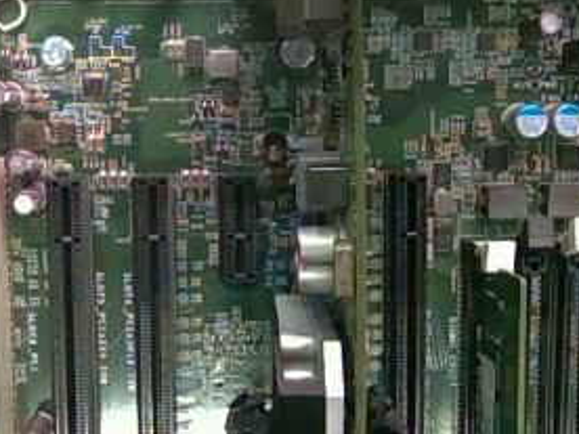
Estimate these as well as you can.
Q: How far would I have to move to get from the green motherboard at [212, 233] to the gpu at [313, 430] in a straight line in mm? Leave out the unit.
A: 78
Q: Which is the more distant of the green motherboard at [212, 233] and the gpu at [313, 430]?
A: green motherboard
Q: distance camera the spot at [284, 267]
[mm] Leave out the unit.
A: 206
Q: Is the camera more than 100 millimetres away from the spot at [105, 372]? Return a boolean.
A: True
